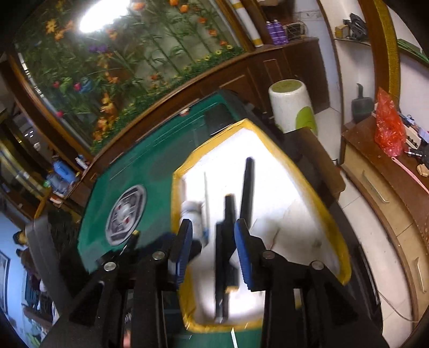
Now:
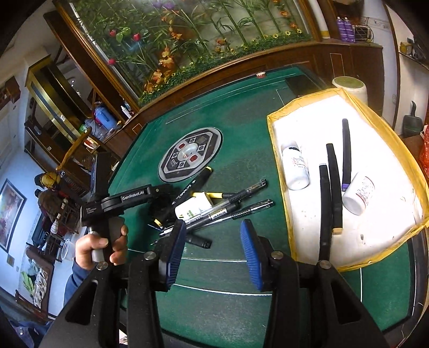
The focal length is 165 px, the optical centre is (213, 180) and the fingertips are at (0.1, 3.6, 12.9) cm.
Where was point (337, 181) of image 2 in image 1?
[231, 240]
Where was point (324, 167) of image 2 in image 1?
[219, 224]
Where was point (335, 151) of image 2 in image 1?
[235, 200]
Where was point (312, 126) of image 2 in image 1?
[217, 173]
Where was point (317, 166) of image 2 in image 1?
[215, 224]
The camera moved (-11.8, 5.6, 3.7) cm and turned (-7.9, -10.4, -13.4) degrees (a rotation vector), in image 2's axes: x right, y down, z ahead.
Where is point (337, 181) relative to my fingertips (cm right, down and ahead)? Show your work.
In image 1: (231, 240)
Lens distortion: too large to triangulate
Depth: about 17.3 cm
Right of the camera: about 16.3 cm
Down from the camera: about 0.2 cm
Offset = (right, down, depth) - fingertips = (16.3, 0.2, 17.3) - (0.1, 3.6, 12.9) = (16.2, -3.4, 4.4) cm
Would closing now pinch that exact spot? no
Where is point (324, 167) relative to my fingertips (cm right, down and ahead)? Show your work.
In image 1: (219, 224)
Lens distortion: too large to triangulate
Depth: about 19.5 cm
Right of the camera: about 15.6 cm
Down from the camera: about -1.8 cm
Offset = (right, down, depth) - fingertips = (15.6, -1.8, 19.5) - (0.1, 3.6, 12.9) = (15.5, -5.4, 6.6) cm
Would closing now pinch that exact spot? no
